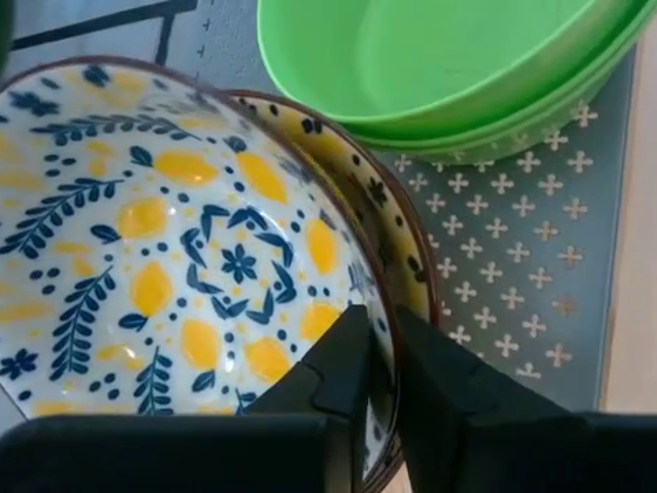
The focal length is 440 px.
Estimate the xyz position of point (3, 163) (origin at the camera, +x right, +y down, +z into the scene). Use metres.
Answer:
(-0.090, -0.023, 0.124)

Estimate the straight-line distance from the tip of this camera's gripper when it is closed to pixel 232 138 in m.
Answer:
0.060

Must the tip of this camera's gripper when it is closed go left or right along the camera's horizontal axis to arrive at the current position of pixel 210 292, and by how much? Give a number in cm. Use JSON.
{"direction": "left", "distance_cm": 5.1}

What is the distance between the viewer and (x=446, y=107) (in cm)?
10.2

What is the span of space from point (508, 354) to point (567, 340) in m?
0.019

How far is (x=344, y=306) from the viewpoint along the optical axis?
12.0cm

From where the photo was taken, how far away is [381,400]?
9.0cm

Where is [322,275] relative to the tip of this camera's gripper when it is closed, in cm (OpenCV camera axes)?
(-1.4, -1.2, 1.4)

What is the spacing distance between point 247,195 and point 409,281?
5.5 centimetres

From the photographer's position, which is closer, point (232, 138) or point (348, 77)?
point (232, 138)

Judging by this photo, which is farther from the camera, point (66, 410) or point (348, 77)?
point (348, 77)

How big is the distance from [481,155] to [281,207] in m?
0.065

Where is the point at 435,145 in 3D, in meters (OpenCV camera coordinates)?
(0.030, -0.028, 0.122)

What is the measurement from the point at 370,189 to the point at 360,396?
51 mm

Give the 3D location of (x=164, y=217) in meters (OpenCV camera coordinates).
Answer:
(-0.052, -0.009, 0.143)

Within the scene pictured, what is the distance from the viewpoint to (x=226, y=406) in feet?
0.463

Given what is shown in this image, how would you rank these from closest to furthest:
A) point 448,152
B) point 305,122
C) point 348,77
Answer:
point 305,122
point 448,152
point 348,77

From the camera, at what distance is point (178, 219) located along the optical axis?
14.2 centimetres

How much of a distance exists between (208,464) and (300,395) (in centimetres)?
2.8

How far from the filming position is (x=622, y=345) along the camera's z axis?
9.48 inches

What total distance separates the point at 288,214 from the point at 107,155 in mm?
57

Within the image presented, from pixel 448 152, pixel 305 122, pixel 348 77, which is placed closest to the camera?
pixel 305 122

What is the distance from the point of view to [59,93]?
0.362 feet

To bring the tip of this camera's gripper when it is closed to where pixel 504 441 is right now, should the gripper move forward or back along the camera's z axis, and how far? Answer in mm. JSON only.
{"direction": "back", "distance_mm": 62}

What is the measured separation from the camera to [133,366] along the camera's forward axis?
148 millimetres

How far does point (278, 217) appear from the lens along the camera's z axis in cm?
12.6

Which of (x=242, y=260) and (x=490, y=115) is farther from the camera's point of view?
(x=242, y=260)
